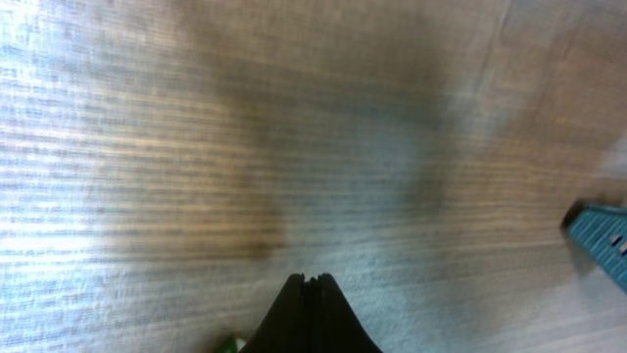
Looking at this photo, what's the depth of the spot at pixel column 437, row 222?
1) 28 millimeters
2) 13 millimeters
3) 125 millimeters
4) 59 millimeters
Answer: 3)
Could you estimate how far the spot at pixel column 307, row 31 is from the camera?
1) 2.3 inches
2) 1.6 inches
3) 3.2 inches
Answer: 3)
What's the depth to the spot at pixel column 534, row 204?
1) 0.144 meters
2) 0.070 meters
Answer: 1)
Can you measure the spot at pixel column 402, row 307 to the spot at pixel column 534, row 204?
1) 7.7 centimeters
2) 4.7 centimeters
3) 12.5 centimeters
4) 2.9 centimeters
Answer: 1)
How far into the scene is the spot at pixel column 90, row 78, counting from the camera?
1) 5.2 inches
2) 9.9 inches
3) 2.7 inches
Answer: 3)
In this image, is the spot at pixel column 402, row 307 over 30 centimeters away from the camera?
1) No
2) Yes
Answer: 1)
